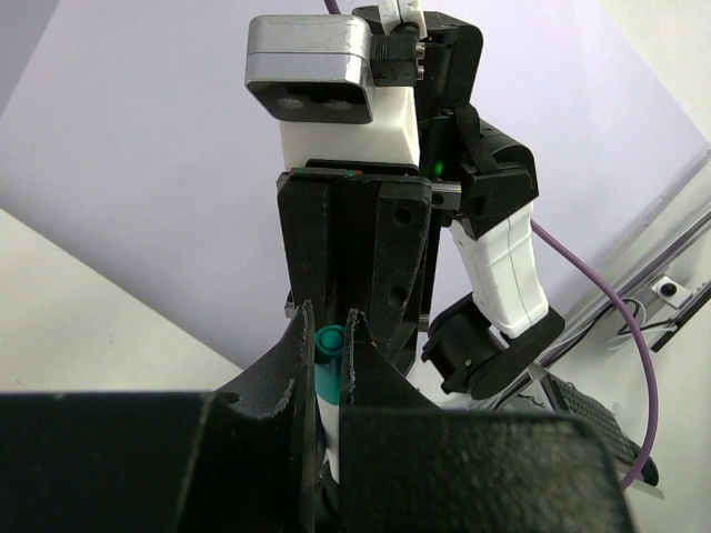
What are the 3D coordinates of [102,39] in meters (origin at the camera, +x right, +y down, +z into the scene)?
(-0.389, -0.356, 0.665)

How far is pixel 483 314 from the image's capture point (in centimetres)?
49.3

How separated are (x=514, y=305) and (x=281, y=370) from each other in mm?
373

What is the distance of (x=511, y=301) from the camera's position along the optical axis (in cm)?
41.5

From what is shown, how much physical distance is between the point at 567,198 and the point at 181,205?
2.260 feet

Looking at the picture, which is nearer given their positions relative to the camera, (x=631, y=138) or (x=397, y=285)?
(x=397, y=285)

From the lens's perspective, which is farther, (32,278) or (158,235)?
(158,235)

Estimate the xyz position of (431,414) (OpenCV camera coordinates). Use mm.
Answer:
(6, 11, 33)

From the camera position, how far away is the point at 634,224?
811 mm

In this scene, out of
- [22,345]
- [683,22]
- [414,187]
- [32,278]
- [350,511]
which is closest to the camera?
[350,511]

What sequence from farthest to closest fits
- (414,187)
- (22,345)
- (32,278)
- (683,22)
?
(683,22) → (32,278) → (22,345) → (414,187)

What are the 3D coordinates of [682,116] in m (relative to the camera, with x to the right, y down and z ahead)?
(0.570, -0.266, 0.746)

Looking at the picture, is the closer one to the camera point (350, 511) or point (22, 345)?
point (350, 511)

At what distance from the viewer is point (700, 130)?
0.756 m

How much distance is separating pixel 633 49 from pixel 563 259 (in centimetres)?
36.8

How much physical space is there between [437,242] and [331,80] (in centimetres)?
10.0

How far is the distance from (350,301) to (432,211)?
5.8 centimetres

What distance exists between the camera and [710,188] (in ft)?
2.606

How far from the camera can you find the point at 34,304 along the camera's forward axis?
61.0 centimetres

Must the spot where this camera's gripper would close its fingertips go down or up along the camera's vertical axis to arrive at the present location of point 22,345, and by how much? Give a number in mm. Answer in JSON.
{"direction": "down", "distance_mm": 80}

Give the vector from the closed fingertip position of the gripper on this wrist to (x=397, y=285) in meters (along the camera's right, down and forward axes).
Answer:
(0.024, -0.011, 0.031)

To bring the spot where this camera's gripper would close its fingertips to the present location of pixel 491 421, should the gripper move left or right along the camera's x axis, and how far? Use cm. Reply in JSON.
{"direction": "right", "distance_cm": 1.6}

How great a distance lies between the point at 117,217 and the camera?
2.501ft

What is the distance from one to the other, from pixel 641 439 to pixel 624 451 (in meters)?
0.282

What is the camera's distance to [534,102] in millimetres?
724

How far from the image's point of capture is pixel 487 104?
0.721 metres

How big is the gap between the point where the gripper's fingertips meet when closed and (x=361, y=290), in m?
0.061
